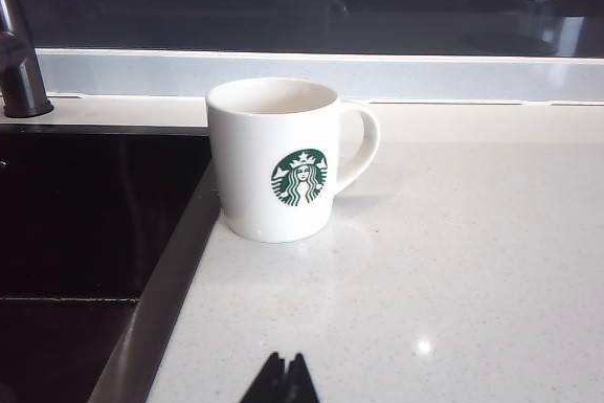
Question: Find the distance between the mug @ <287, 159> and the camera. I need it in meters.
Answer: approx. 0.280 m

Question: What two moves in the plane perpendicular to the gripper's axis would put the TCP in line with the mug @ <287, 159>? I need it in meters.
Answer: left by 0.022 m and down by 0.050 m

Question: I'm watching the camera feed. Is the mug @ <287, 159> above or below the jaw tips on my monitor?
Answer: above

